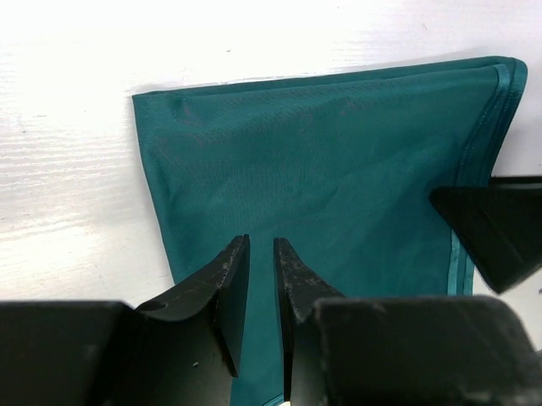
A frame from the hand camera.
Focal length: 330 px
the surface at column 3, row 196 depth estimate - 16.4 centimetres.
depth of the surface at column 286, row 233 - 22.0 centimetres.
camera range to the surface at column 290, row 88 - 19.0 centimetres.
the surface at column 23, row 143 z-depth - 16.0 centimetres.
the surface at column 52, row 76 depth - 15.5 centimetres.
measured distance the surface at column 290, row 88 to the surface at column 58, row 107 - 12.0 centimetres.
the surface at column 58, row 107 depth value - 16.0 centimetres.
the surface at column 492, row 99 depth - 22.8 centimetres.
